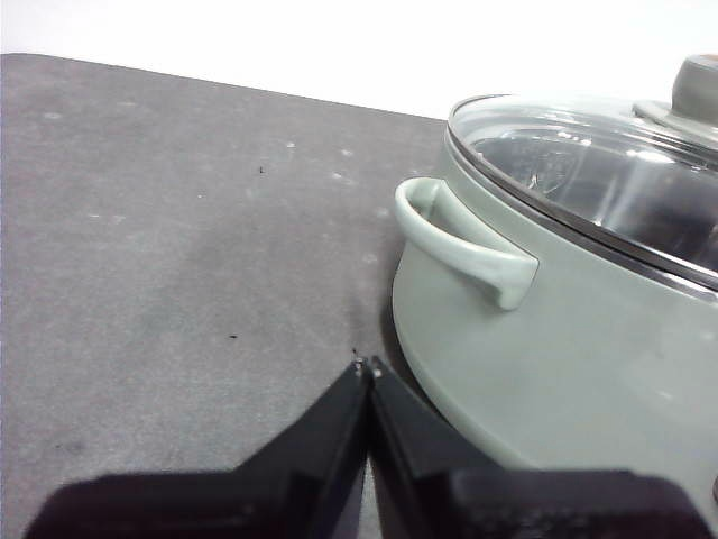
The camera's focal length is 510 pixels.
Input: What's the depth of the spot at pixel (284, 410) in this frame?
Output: about 271 mm
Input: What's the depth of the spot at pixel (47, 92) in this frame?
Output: about 572 mm
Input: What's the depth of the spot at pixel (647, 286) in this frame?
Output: about 177 mm
